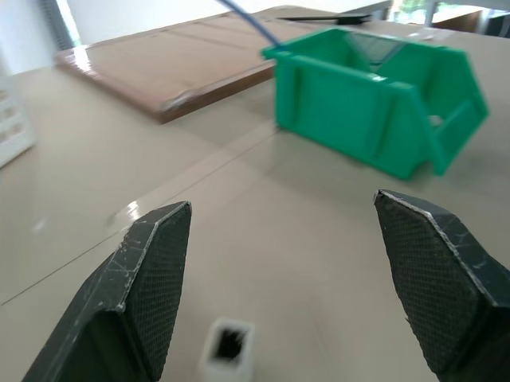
the bin @ <397, 103> range from camera (mm): 220
the bin @ <397, 103> measured width (mm): 179
